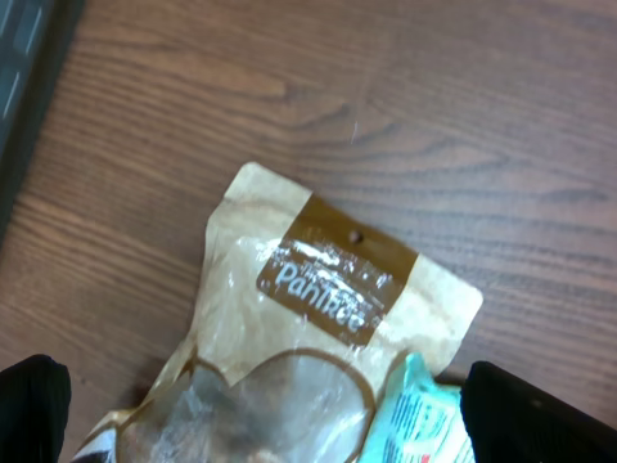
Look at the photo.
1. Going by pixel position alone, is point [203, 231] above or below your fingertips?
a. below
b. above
b
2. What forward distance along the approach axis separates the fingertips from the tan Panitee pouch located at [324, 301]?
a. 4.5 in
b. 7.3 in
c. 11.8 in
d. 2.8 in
a
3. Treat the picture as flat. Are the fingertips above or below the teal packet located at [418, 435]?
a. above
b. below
a
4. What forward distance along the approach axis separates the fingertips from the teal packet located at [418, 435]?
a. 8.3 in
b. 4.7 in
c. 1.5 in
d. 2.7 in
d
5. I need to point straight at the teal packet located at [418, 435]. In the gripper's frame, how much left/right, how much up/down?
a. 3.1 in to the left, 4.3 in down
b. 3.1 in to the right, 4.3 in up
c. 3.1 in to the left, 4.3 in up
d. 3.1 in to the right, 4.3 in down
d
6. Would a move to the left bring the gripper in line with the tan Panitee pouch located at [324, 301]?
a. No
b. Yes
a
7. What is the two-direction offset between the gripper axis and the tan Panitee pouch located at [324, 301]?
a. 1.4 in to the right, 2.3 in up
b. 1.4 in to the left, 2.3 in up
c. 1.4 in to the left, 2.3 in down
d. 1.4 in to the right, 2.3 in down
d
